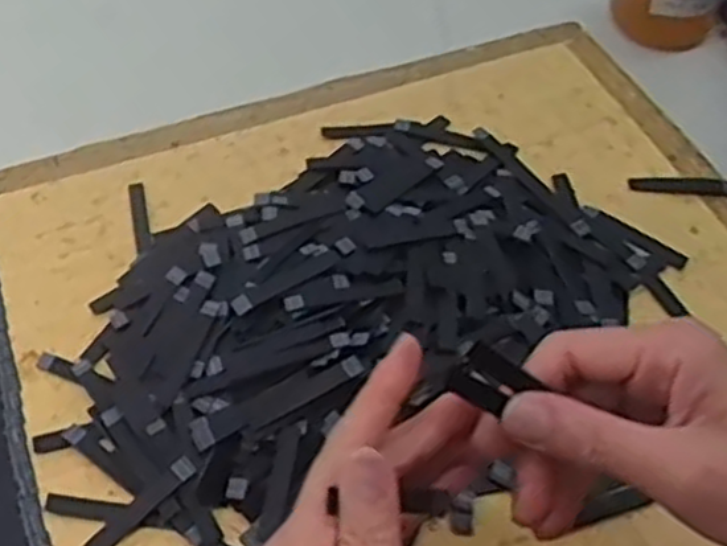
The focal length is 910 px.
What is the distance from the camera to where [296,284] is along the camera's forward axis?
467 mm

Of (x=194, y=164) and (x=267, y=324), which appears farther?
(x=194, y=164)

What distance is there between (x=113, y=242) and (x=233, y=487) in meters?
0.159

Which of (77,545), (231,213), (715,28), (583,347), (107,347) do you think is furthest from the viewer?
(715,28)

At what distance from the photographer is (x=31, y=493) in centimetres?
42.1

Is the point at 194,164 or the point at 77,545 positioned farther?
the point at 194,164

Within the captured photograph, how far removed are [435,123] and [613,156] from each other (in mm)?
106

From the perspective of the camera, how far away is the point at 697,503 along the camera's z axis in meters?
0.326

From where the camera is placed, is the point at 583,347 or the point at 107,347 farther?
the point at 107,347

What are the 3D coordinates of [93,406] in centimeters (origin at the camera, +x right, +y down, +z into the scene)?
(-13.3, 6.6, 44.2)

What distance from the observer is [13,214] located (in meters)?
0.506

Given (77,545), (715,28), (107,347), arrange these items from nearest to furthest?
1. (77,545)
2. (107,347)
3. (715,28)

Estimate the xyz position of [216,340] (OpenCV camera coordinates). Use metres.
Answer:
(-0.075, 0.034, 0.457)

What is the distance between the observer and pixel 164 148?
54.1 centimetres

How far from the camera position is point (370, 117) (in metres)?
0.564

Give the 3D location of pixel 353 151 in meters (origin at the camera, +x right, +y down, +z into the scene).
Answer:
(-0.007, -0.072, 0.540)

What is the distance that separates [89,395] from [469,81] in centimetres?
31.6

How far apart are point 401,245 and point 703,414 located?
7.59 inches

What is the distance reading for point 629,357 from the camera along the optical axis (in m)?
0.342

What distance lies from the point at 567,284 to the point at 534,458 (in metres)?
0.171

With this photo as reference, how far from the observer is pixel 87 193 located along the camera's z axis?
0.521m

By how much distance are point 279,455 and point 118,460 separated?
77mm

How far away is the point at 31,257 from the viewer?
1.616 ft
